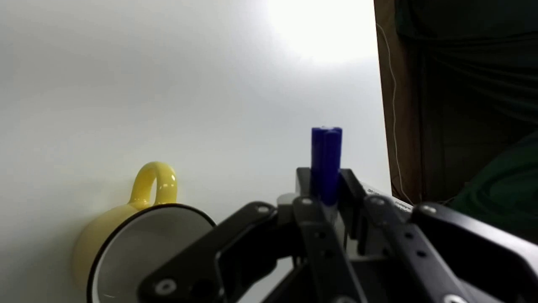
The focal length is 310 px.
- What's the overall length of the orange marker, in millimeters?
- The camera can't see the orange marker from here.
